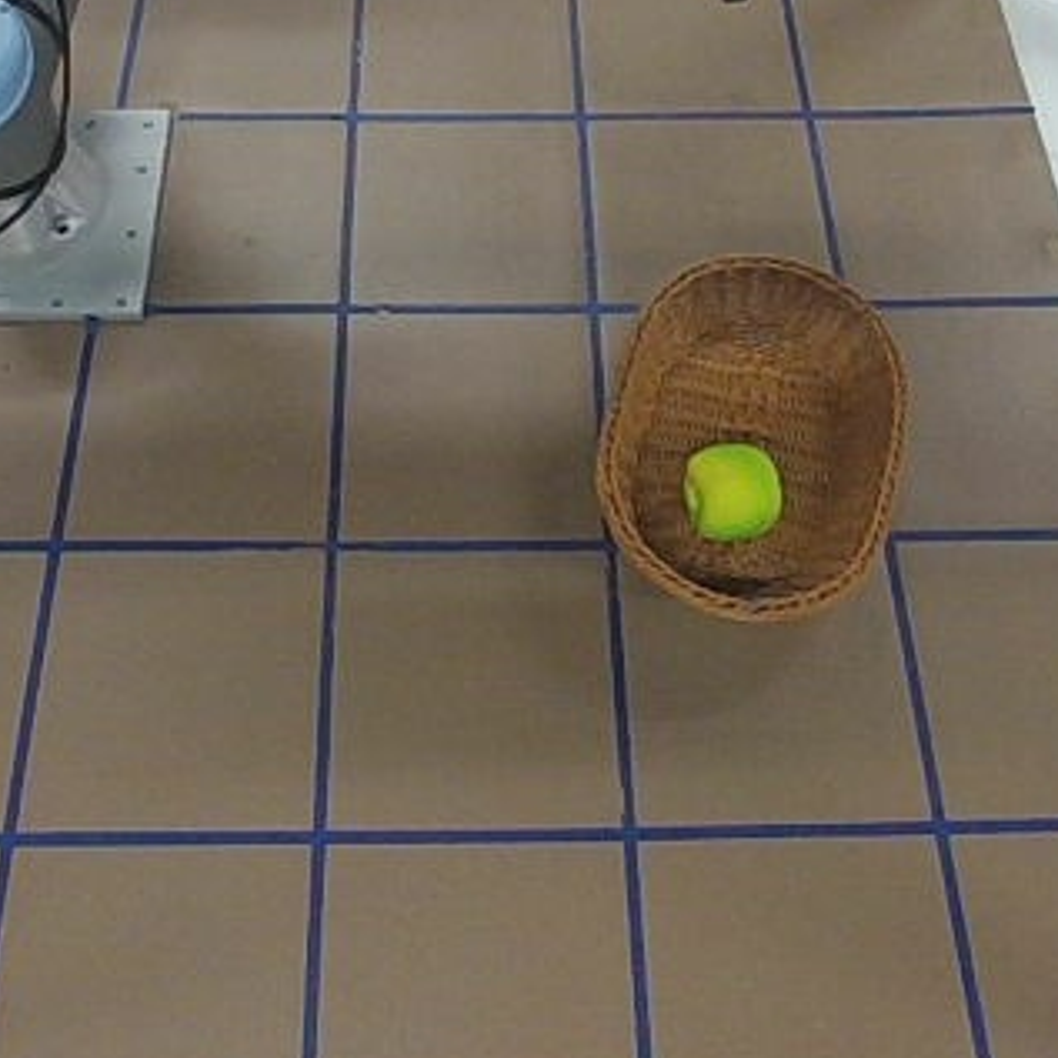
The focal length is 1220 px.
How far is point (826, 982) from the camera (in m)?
0.893
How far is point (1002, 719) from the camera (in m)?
0.985
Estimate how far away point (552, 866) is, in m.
0.934
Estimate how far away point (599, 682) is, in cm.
100.3
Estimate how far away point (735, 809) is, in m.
0.954
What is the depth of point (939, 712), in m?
0.988
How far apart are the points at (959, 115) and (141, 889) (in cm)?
108.3
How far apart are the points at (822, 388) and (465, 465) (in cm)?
33.3
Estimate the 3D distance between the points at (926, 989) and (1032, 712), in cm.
23.4
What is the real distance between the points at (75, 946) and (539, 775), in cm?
37.0
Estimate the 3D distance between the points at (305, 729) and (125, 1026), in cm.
24.1
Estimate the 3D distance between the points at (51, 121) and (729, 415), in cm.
66.5
